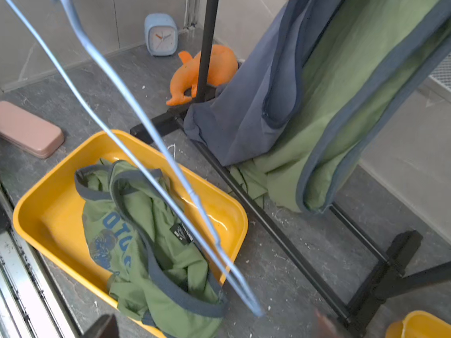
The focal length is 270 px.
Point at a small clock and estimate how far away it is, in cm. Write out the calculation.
Position in the image: (161, 32)
Endpoints: (145, 34), (177, 34)
Span in pixels = 177 - 145 = 32 px
Physical span ≈ 9.0 cm
Depth = focal length × physical span / span in pixels = 270 × 9.0 / 32 = 75.9 cm
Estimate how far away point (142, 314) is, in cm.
36.3
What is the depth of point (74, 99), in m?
0.654
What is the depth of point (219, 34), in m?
0.924
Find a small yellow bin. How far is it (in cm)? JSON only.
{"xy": [49, 208], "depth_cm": 49.5}
